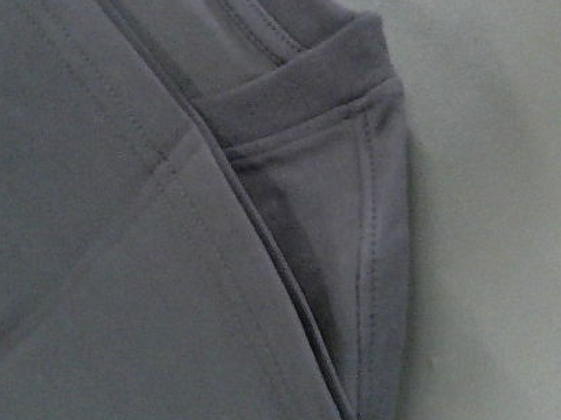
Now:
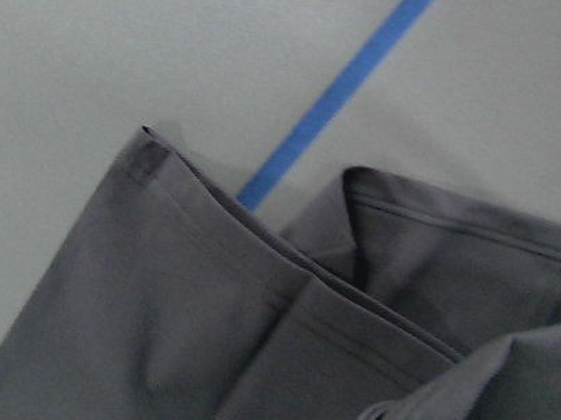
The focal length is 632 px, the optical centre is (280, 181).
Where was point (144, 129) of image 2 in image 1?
out of view
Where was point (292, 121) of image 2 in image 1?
out of view
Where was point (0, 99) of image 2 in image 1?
out of view
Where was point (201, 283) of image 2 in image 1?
out of view
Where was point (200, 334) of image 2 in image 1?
out of view
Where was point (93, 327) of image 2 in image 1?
out of view
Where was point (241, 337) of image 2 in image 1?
out of view
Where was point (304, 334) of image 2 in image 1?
out of view
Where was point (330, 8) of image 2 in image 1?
out of view
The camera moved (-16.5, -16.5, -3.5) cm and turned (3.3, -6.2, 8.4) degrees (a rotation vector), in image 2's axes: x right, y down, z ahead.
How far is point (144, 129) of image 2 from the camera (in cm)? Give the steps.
Match in image 1: out of view, so can't triangulate
Depth ≈ 28.2 cm
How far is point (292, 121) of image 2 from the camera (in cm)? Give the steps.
Match in image 1: out of view, so can't triangulate
Depth ≈ 26.7 cm
